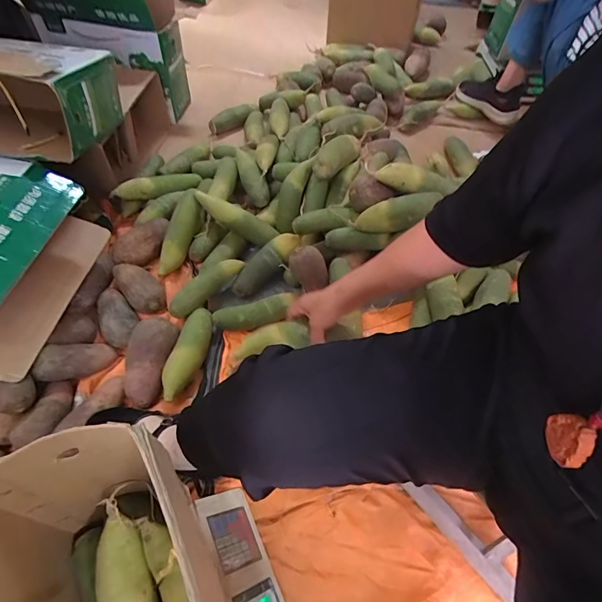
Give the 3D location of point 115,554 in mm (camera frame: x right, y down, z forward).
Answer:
(-193, 264, 406)

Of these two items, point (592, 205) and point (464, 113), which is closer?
point (592, 205)

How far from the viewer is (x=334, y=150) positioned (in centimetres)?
93.3

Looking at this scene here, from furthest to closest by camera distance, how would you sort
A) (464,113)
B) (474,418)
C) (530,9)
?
(464,113) → (530,9) → (474,418)

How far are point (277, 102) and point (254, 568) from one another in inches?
46.95

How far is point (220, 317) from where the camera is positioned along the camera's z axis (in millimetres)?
795

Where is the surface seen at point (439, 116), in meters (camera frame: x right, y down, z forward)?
(0.471, -0.626, 1.340)

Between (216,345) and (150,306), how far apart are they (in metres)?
0.16

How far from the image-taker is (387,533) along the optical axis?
2.000 ft

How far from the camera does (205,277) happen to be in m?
0.83

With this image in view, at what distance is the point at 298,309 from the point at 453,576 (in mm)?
462

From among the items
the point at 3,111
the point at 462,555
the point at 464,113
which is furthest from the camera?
the point at 464,113

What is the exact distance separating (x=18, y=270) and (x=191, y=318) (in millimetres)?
293

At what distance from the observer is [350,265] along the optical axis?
866 mm

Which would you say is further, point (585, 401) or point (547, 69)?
point (547, 69)

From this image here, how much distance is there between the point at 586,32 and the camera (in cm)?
93.0

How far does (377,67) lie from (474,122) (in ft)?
1.25

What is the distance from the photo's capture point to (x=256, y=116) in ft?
4.18

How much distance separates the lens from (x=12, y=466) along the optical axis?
1.094 ft

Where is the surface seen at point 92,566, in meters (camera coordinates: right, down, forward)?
(-0.239, 0.304, 0.447)

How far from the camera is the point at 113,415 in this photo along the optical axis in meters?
0.65

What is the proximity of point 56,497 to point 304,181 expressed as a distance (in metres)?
0.77

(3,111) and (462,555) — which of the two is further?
(3,111)
